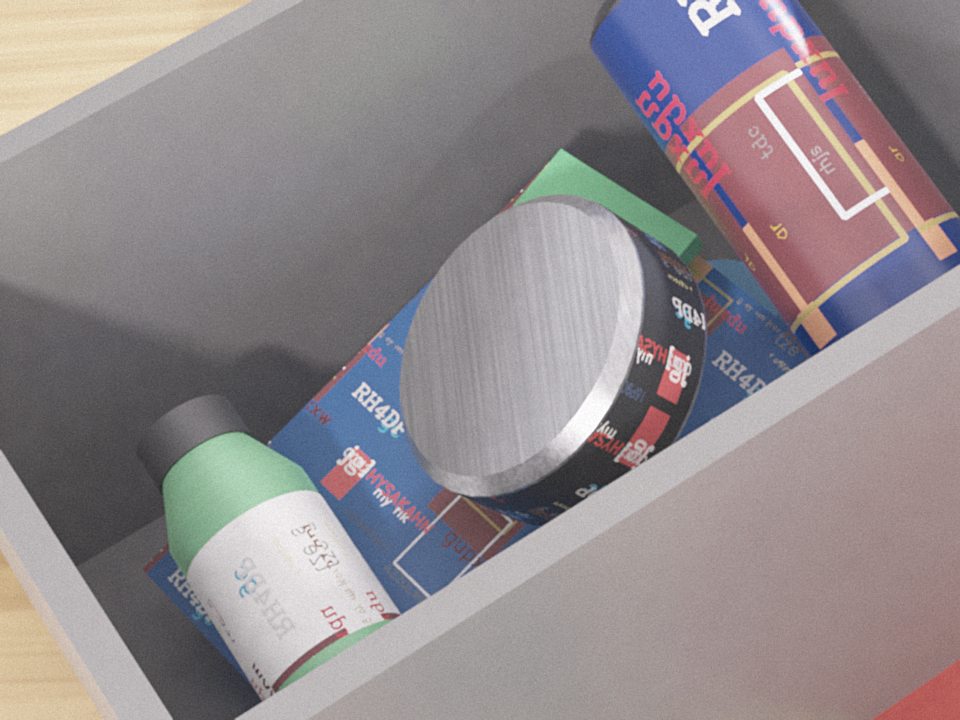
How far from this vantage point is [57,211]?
58.4cm

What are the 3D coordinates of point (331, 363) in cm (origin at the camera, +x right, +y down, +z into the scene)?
(-4.8, 0.1, 69.1)

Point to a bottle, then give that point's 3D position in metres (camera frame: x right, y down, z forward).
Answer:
(259, 546), at (-0.058, 0.049, 0.568)

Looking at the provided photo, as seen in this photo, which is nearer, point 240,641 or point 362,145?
point 240,641

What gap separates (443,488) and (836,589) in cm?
12.2

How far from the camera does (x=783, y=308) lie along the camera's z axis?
573 millimetres

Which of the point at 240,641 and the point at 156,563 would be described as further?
the point at 156,563

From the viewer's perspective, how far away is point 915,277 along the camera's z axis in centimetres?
55.0

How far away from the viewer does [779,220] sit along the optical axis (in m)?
0.56

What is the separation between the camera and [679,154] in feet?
1.90

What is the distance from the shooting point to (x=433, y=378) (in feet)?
1.90

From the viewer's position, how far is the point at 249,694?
0.65 meters

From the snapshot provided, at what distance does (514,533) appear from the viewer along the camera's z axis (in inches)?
23.73

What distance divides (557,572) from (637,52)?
17.0 centimetres

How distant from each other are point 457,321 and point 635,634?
0.375 ft

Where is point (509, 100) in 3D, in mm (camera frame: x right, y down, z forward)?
(9, -79, 657)

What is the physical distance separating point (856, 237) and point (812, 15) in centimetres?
13.6

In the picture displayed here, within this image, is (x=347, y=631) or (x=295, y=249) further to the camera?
(x=295, y=249)
